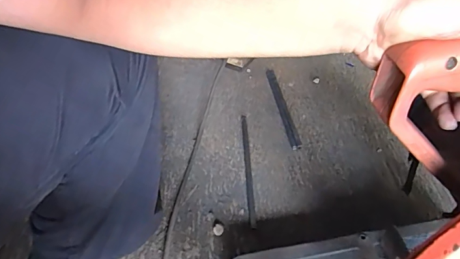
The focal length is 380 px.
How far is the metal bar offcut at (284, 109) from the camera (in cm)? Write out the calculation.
Opposite edges: (267, 69), (298, 150)
Real size ≈ 21.5 cm
Size in pixels = √((298 - 267)² + (150 - 69)²) = 87 px
Distance from the camera = focal length × real size / size in pixels = 380 × 21.5 / 87 = 93.9 cm
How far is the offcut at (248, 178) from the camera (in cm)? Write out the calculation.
Opposite edges: (243, 114), (253, 228)
Real size ≈ 24.1 cm
Size in pixels = √((253 - 243)² + (228 - 114)²) = 114 px
Distance from the camera = focal length × real size / size in pixels = 380 × 24.1 / 114 = 80.3 cm
